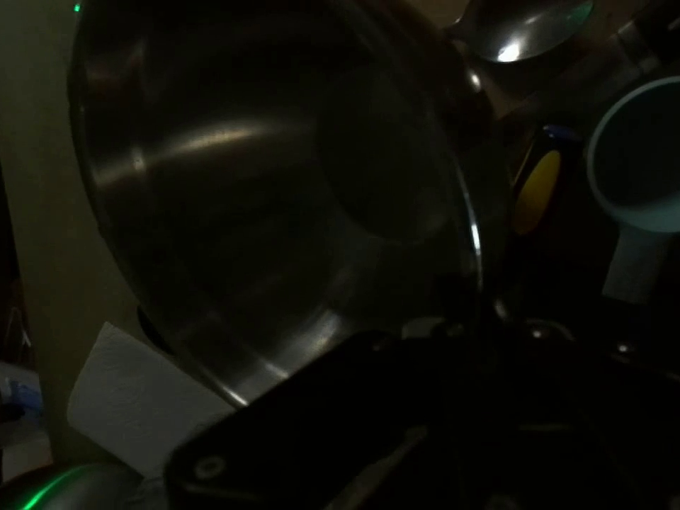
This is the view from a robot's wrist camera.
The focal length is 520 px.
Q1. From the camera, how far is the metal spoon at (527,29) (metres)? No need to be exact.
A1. 0.25

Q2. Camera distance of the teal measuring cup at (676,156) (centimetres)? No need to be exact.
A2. 24

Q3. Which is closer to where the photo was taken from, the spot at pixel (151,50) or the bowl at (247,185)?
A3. spot at pixel (151,50)

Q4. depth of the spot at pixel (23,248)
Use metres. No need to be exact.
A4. 0.49

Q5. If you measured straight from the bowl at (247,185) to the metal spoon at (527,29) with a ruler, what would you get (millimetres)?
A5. 159

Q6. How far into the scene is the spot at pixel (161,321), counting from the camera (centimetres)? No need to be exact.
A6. 26

